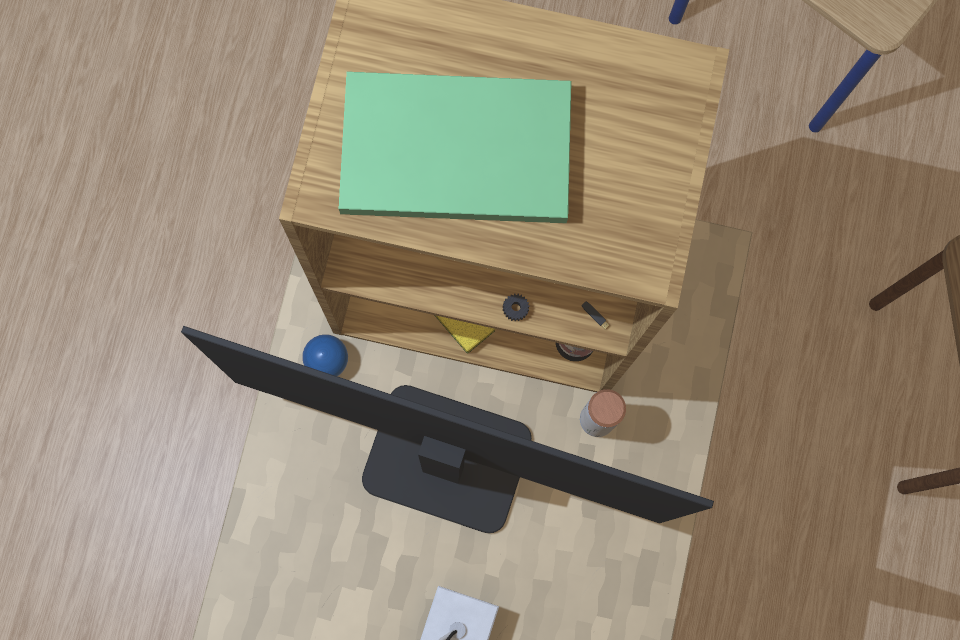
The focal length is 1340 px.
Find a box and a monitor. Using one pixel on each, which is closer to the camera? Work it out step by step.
Box: pixel (456, 147), depth ≈ 137.4 cm
Monitor: pixel (446, 446), depth ≈ 169.9 cm
Comparison: 137.4 < 169.9
Answer: box
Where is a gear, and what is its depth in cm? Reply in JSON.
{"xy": [513, 313], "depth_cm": 167.2}
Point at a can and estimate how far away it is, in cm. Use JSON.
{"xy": [602, 413], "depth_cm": 185.8}
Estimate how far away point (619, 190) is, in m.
1.392
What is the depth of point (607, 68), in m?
1.418
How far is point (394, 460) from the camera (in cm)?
196.3
